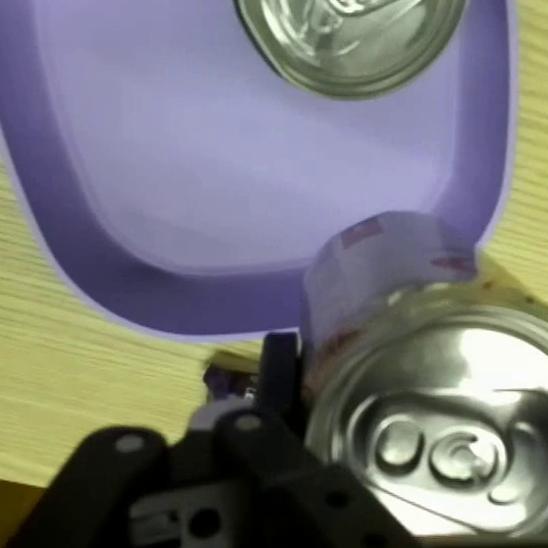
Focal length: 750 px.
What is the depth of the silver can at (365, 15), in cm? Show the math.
Physical size: about 5.3 cm
Edge pixels: (240, 15), (461, 15)
Size in pixels = 461 - 240 = 221 px
Depth = focal length * physical size / size in pixels = 750 * 5.3 / 221 = 18.0 cm
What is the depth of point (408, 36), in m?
0.177
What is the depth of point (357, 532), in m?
0.090
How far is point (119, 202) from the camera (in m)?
0.303
